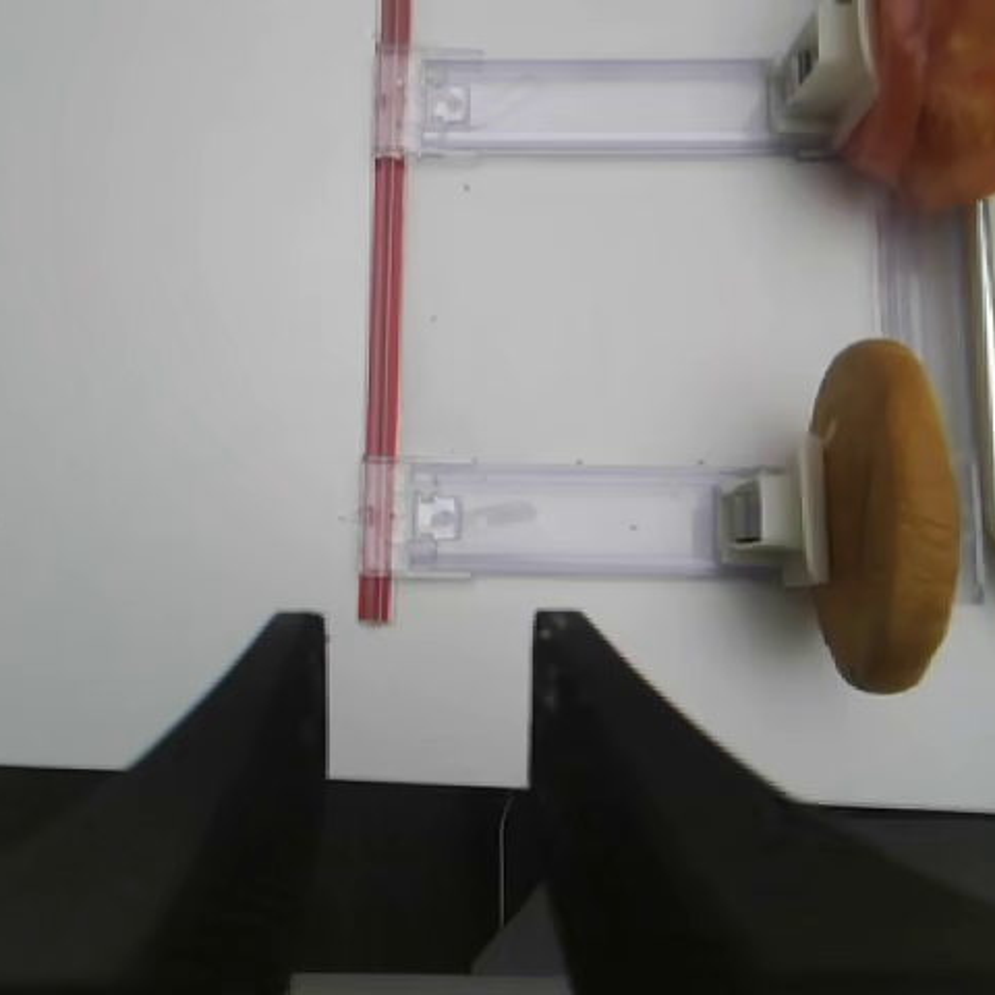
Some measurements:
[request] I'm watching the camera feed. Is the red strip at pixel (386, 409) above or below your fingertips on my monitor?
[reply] Above
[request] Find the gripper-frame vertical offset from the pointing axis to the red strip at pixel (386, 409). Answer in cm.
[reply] Down by 4.0 cm
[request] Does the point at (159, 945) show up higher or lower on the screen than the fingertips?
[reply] Lower
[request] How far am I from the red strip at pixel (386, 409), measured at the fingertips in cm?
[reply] Approximately 21.8 cm
